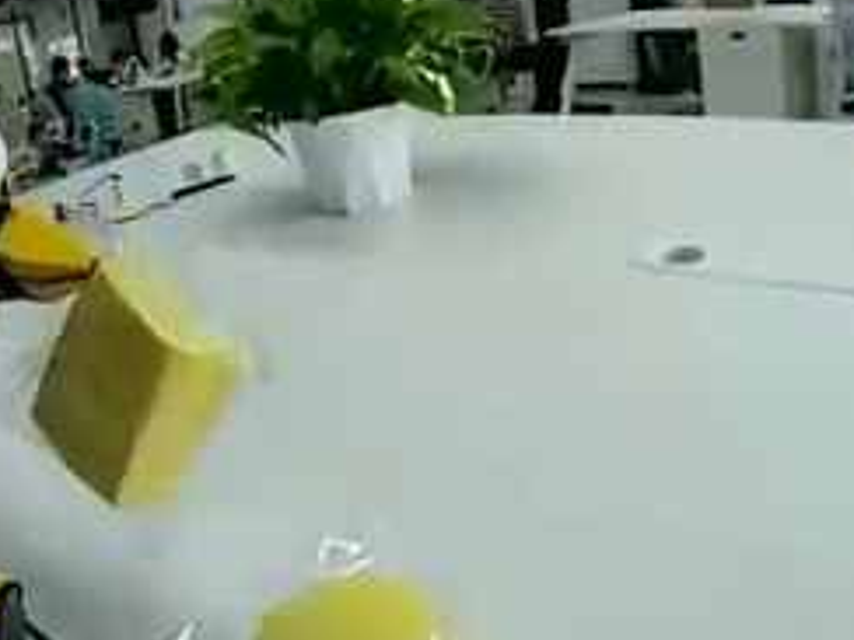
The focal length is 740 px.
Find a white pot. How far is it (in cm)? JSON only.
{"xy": [355, 155], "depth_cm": 88.2}
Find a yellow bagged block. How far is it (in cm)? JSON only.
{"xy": [134, 386], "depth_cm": 25.2}
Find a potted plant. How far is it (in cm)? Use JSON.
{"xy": [330, 61], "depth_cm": 78.5}
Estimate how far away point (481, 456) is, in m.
0.416
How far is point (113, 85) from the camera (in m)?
5.602
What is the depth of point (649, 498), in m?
0.356
